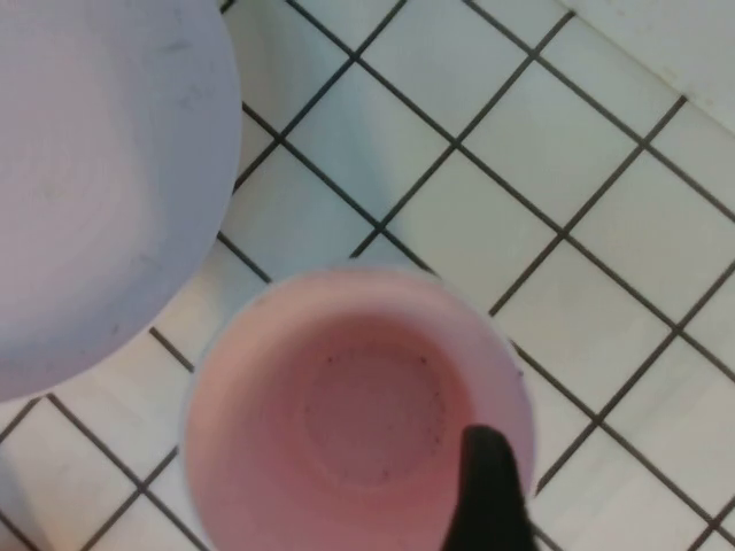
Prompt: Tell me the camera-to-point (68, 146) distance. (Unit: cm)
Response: about 28.3 centimetres

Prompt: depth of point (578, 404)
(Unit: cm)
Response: about 26.7 centimetres

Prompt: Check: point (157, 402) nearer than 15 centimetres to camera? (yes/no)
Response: no

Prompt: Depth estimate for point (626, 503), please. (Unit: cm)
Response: about 26.1 centimetres

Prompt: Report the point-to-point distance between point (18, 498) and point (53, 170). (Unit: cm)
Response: about 13.2 centimetres

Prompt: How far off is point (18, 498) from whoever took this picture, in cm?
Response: about 27.8 centimetres

